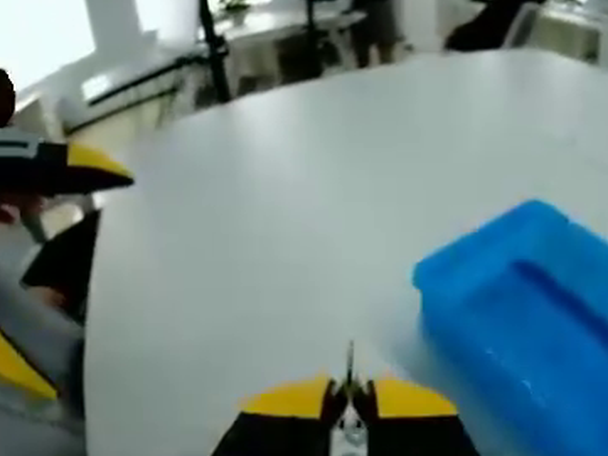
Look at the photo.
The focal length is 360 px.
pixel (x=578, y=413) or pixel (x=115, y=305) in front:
pixel (x=578, y=413)
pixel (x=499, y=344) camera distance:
7.7 inches
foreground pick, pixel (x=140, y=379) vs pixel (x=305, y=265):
pixel (x=140, y=379)
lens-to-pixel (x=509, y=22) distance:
50.1 inches
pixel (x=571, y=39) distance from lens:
86.4 inches
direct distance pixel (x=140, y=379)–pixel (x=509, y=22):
72.6 inches
